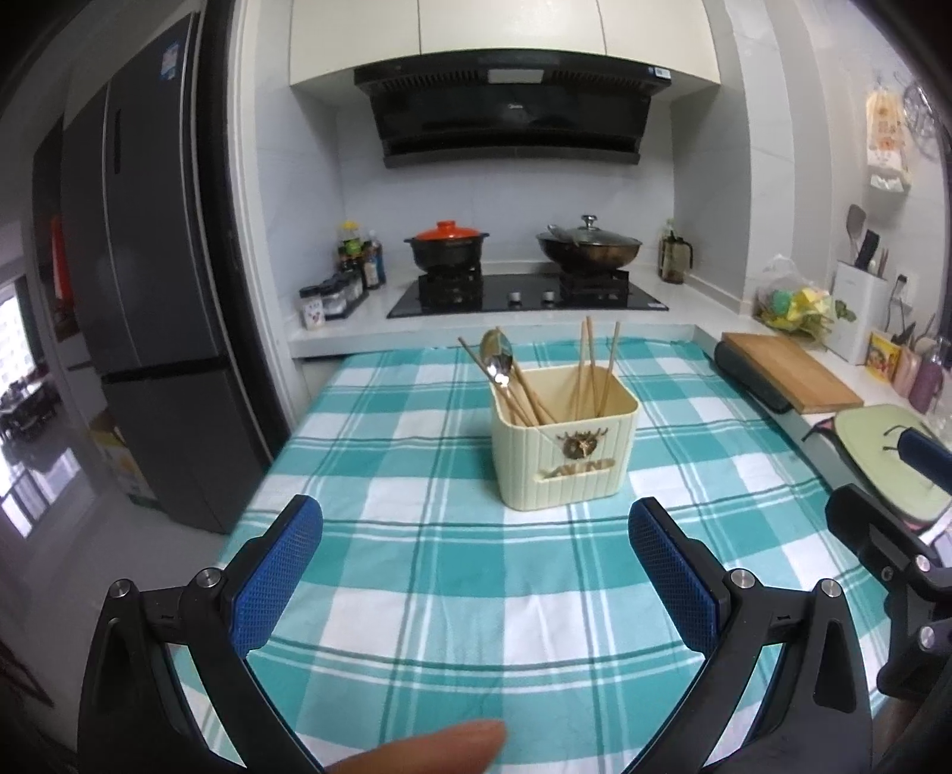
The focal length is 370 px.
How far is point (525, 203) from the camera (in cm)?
117.6
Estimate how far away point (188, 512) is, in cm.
115.4
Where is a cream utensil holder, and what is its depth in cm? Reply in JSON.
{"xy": [530, 463], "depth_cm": 38.1}
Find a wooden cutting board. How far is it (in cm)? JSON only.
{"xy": [772, 364], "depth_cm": 53.3}
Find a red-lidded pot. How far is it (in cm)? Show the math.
Location: (444, 248)
Endpoints: (412, 249), (482, 242)
Span in the image = sqrt((482 - 412)**2 + (249 - 242)**2) = 70 px
Real span ~ 19.7 cm
Distance = focal length * real span / span in the image = 370 * 19.7 / 70 = 104.1 cm
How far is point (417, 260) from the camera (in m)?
1.004
